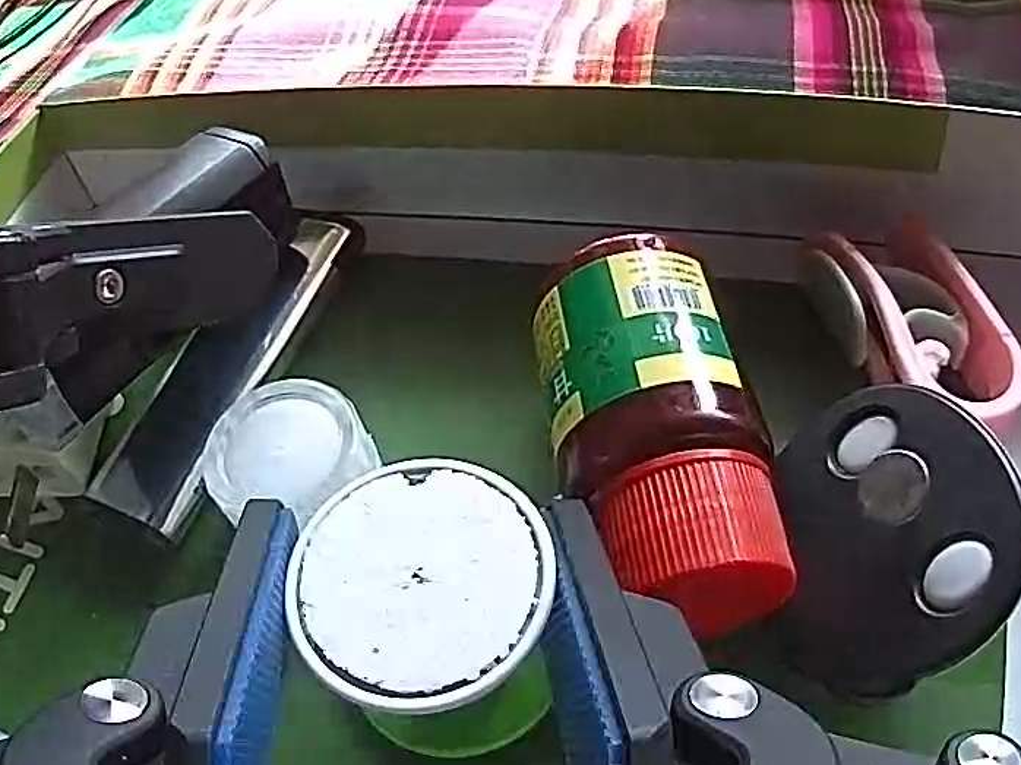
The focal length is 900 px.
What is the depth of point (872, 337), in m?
0.132
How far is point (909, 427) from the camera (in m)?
0.110
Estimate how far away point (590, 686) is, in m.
0.082
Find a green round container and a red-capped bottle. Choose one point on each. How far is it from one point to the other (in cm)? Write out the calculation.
Green round container: pixel (423, 578), depth ~ 10.7 cm
Red-capped bottle: pixel (658, 433), depth ~ 11.5 cm
Difference across the image ~ 3.5 cm
Depth difference = 11.5 - 10.7 = 0.8 cm
Total distance = sqrt(difference across the image**2 + depth difference**2) = sqrt(3.5**2 + 0.8**2) = 3.6 cm
